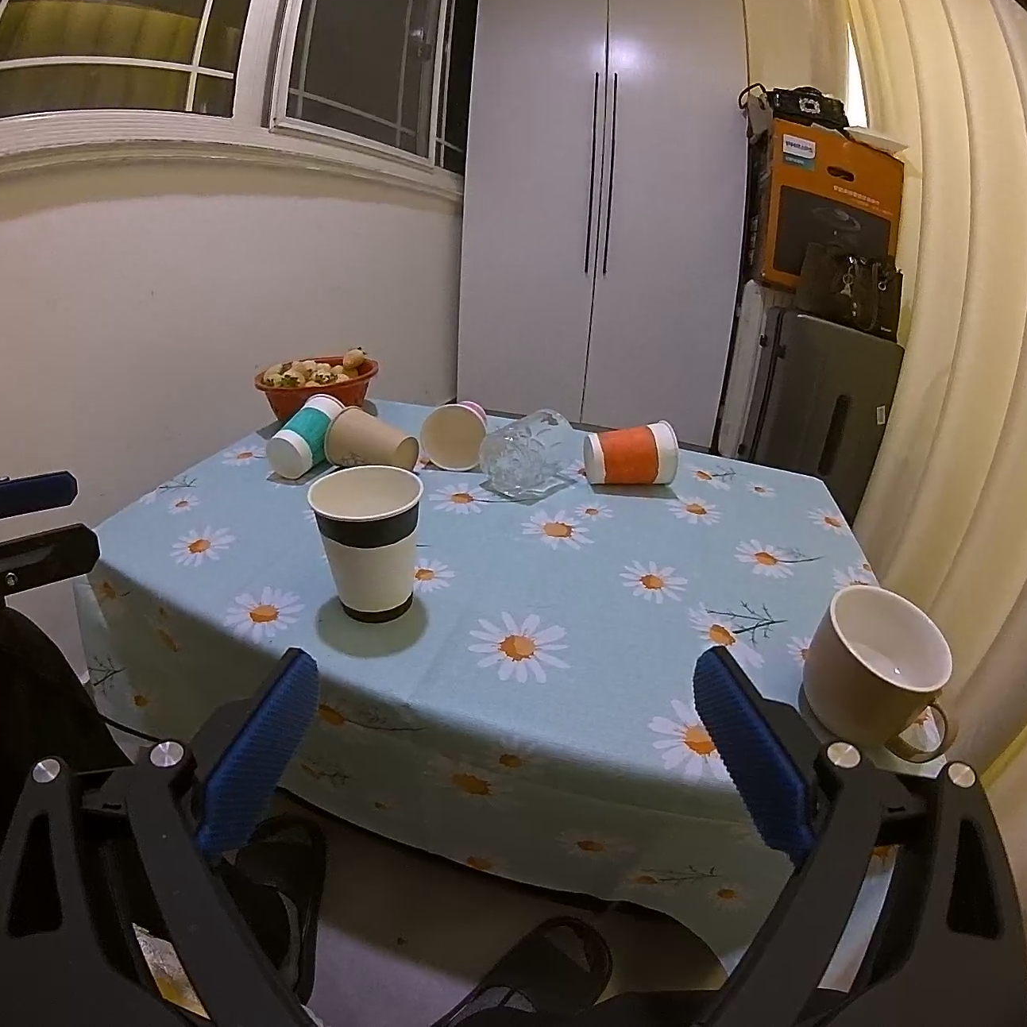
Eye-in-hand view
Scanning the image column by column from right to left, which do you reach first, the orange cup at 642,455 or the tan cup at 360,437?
The orange cup.

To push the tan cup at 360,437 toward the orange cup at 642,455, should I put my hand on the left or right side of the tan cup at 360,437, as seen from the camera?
Left.

